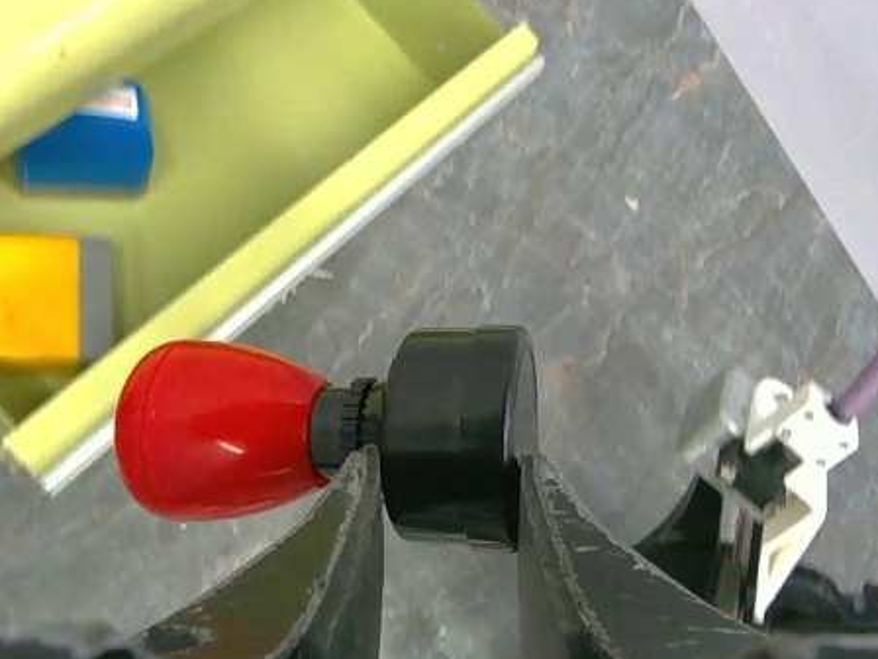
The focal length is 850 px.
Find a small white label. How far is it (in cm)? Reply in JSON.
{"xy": [108, 106], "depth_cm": 26.0}
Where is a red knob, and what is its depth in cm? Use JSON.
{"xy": [218, 401], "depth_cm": 15.5}
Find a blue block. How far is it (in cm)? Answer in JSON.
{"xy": [87, 155], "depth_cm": 27.4}
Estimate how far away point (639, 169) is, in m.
0.529
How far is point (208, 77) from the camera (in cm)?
33.0
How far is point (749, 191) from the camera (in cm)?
56.4
